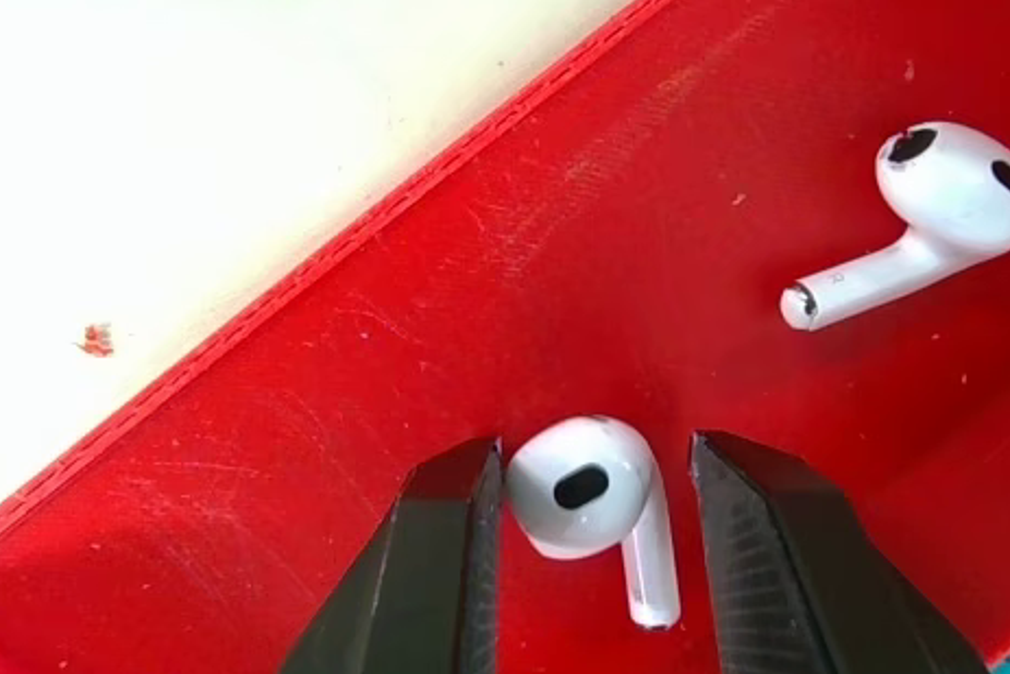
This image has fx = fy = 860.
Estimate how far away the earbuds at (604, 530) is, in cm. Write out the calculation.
True size ≈ 1.6 cm
Edges: (549, 558), (664, 500)
Apparent size = √((664 − 549)² + (558 − 500)²) = 129 px
Depth = focal length × true size / apparent size = 860 × 1.6 / 129 = 10.7 cm
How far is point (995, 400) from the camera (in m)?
0.123
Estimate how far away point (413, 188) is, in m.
0.101
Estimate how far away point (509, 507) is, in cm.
10.8
